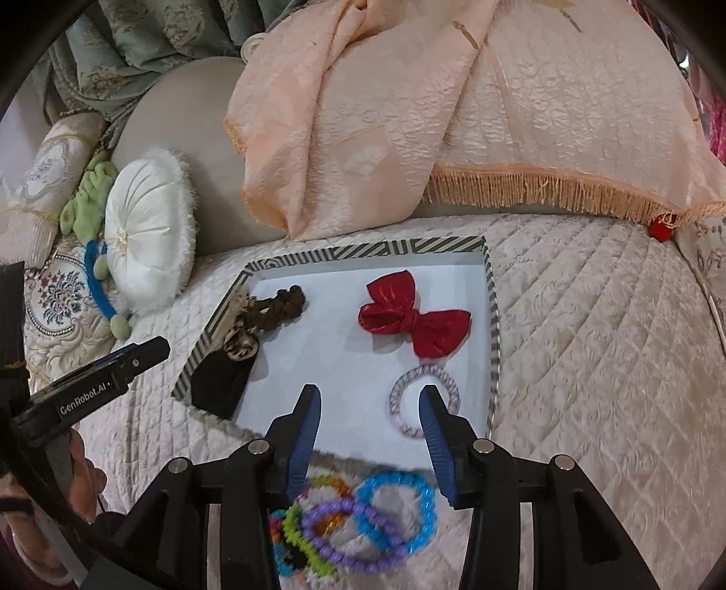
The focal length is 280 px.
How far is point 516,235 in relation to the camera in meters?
0.298

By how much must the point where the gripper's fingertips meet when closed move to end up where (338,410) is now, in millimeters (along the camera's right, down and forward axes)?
(-24, 39, 102)

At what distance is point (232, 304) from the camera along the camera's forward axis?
335 millimetres

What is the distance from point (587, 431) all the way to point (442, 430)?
6.27 inches

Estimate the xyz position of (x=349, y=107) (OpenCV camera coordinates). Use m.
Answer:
(-0.021, -0.285, 0.291)

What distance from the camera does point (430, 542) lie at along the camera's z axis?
0.141m

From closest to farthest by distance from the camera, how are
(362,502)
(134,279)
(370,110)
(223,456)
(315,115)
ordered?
(362,502), (223,456), (370,110), (315,115), (134,279)

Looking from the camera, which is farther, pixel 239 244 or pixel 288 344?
pixel 239 244

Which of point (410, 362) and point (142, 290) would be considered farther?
point (142, 290)

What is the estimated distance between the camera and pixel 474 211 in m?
0.344

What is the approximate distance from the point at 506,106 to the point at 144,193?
0.626 meters

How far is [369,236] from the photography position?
1.291ft

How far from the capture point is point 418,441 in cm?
19.3

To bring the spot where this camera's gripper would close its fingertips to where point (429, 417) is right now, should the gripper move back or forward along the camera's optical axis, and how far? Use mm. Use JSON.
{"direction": "back", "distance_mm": 29}

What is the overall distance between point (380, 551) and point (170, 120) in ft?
2.566

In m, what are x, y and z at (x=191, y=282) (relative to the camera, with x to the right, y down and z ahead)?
(-0.379, -0.087, 0.524)

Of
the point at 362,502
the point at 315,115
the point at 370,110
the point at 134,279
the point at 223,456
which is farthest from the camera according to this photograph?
the point at 134,279

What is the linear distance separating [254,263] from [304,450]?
353 millimetres

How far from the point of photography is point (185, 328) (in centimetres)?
41.6

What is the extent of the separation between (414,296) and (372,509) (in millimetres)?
187

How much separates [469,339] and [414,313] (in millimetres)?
53

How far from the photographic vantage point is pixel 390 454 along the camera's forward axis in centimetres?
19.3

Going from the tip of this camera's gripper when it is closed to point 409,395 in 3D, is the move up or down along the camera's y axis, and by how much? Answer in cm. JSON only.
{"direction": "down", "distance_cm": 2.3}

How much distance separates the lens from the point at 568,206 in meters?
0.278

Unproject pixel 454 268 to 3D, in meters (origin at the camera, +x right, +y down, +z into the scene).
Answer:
(0.098, -0.059, 0.292)

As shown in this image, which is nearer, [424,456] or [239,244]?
[424,456]

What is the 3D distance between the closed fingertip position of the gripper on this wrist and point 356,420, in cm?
10.1
